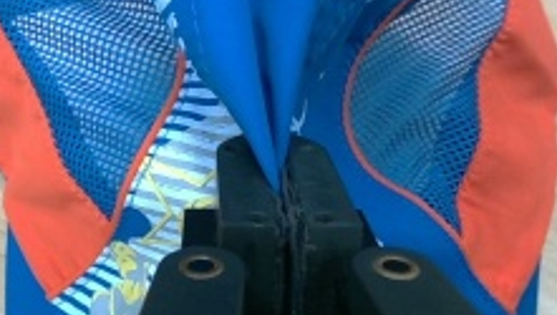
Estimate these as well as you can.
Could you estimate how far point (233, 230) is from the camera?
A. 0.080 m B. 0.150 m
A.
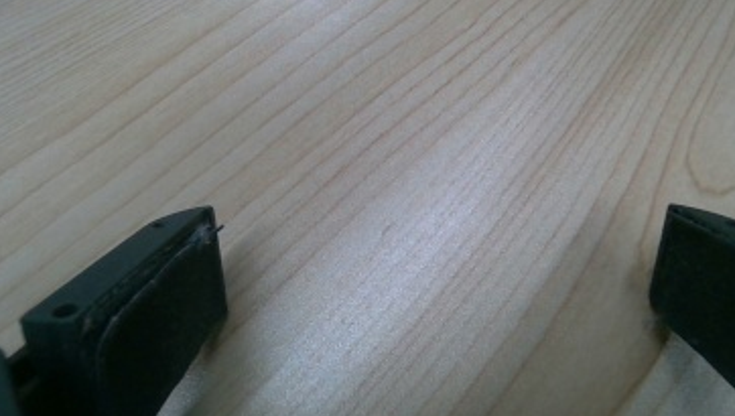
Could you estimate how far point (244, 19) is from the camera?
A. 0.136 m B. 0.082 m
A.
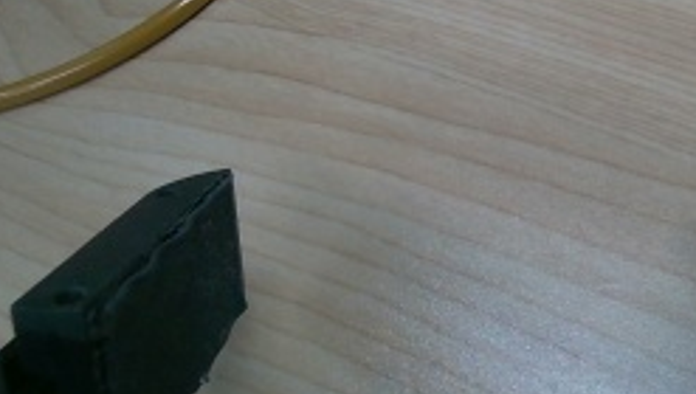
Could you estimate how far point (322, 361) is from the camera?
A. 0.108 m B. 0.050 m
A.
